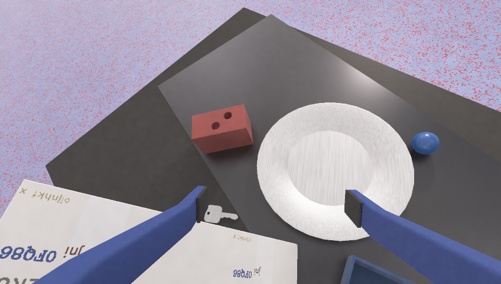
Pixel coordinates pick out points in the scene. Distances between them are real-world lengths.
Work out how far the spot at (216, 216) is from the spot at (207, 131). 11.8cm.
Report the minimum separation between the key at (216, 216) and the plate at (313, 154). 4.6cm.
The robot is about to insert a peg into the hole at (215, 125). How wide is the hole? 1.3cm.
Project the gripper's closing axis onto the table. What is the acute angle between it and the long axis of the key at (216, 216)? 8 degrees.
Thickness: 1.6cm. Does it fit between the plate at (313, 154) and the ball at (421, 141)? No.
